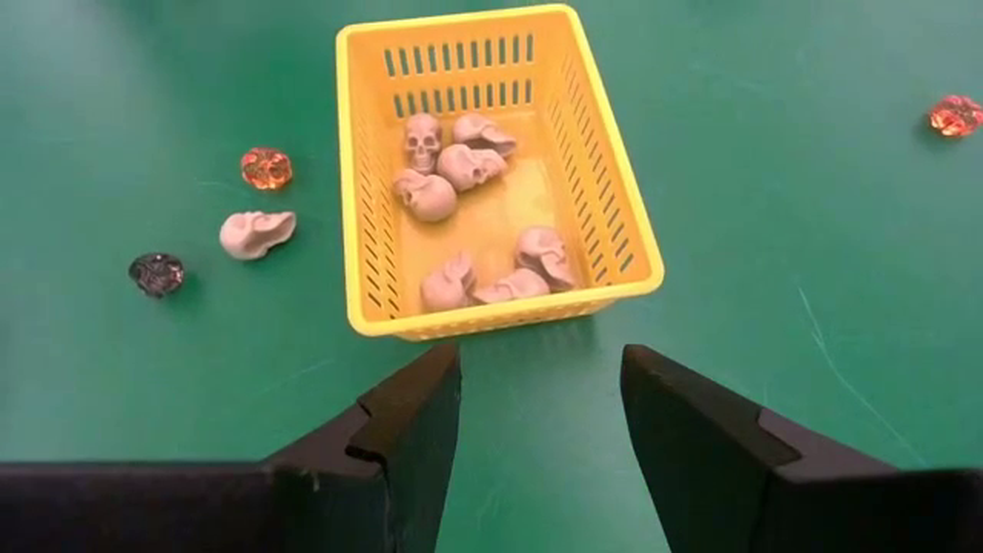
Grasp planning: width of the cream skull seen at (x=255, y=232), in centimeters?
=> Maybe 2.2 cm.
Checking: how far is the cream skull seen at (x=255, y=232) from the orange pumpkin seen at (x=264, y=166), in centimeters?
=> Just about 4.1 cm.
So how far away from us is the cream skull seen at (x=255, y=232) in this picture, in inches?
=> Estimated at 9.1 in.
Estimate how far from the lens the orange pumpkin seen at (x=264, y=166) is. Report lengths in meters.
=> About 0.251 m.
